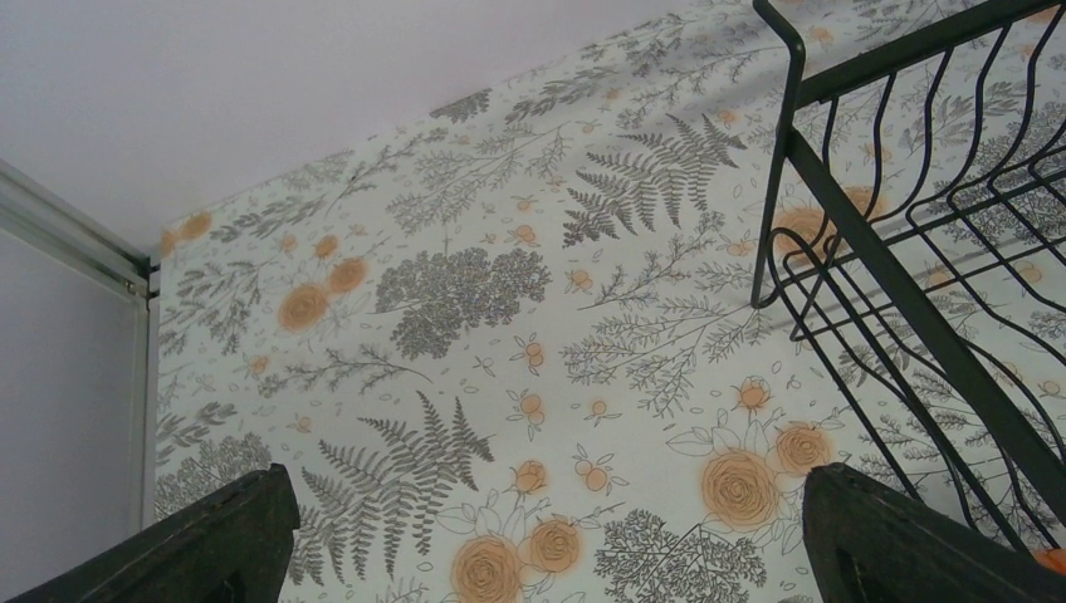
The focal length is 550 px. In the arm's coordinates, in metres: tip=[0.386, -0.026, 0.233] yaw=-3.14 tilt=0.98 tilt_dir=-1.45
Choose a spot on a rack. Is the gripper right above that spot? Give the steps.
Rack: pixel (806, 151)
Going straight down, the gripper lands at: (624, 578)
Gap right in the image ≈ 0.088 m
Gap up in the image ≈ 0.134 m
Image right, in the arm's axes = (cos(yaw), sin(yaw)) = (cos(-3.14), sin(-3.14)) = (-1.000, -0.002)
Image up, in the arm's axes = (-sin(yaw), cos(yaw)) = (0.002, -1.000)
Move = gap right × image right + gap up × image up = 0.088 × (-1.000, -0.002) + 0.134 × (0.002, -1.000) = (-0.088, -0.134) m
Goal = tip + move = (0.386, -0.026) + (-0.088, -0.134) = (0.298, -0.160) m
Length of the move = √((-0.088)² + (-0.134)²) = 0.160 m
Lined up (within 0.02 m)? 0.160 ≥ 0.02, so no
